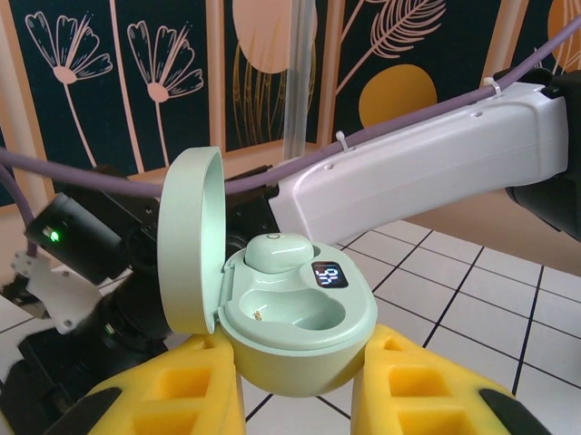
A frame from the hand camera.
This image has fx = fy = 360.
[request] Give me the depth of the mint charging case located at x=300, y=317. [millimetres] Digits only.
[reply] 92
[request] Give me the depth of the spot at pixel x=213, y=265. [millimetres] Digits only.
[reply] 97
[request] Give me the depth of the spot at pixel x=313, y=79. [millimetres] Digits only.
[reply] 881
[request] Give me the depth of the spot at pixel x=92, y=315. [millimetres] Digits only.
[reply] 270
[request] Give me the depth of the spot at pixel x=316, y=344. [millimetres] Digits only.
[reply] 75
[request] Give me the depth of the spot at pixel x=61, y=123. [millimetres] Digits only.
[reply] 509
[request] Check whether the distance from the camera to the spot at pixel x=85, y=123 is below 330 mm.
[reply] no
